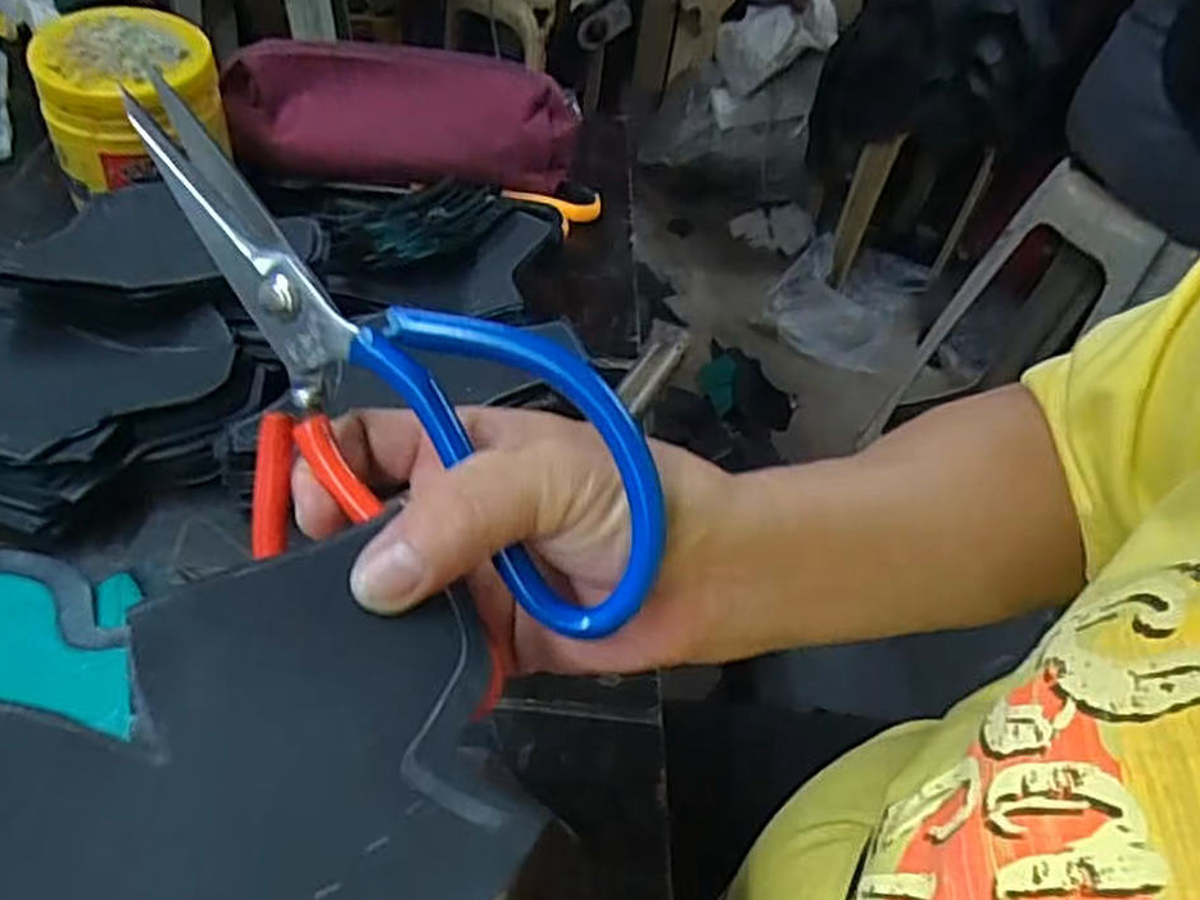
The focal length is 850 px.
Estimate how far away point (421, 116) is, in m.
0.535
